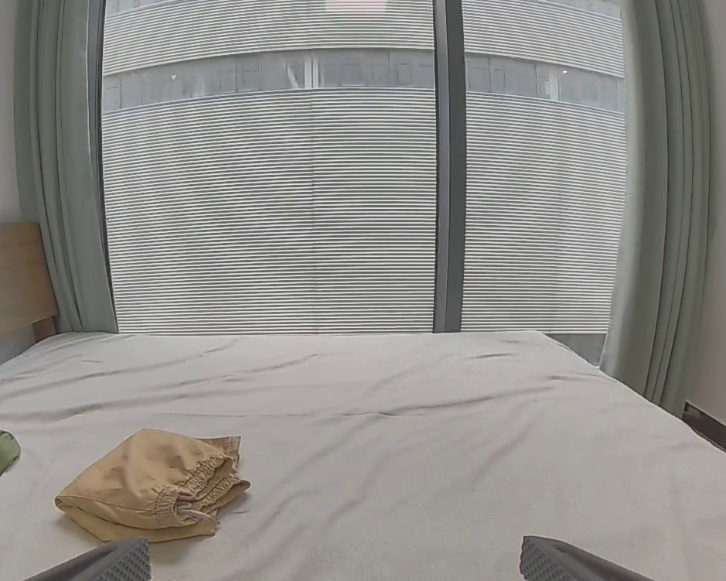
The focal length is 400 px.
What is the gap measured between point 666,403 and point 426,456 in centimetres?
148.8

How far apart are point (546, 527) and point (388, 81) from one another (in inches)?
61.79

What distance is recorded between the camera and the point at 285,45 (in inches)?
58.03

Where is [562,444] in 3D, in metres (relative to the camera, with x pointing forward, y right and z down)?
(0.684, 0.384, 0.282)

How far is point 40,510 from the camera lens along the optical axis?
43.6cm

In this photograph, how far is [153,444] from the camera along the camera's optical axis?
56.4 centimetres

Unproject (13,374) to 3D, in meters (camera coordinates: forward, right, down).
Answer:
(0.932, -1.055, 0.224)

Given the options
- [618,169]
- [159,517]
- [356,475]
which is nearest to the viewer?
[159,517]

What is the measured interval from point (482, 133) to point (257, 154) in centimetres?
85.9

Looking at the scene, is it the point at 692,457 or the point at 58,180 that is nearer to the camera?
the point at 692,457

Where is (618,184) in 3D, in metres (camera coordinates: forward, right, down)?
(1.484, 1.042, -0.450)

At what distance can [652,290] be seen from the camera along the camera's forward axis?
1423 millimetres

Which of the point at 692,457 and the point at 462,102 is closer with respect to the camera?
the point at 692,457

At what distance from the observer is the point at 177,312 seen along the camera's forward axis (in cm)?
153.9

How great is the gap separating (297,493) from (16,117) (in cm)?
179.5

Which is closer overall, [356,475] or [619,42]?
[356,475]

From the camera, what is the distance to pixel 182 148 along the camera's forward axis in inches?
58.64

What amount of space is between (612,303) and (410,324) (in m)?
0.853

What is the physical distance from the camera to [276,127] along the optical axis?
1.511m

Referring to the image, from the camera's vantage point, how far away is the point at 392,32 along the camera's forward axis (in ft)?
4.924

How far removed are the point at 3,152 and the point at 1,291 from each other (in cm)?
58.0

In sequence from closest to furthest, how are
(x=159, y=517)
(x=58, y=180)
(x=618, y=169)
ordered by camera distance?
1. (x=159, y=517)
2. (x=58, y=180)
3. (x=618, y=169)

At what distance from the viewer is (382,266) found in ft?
5.293
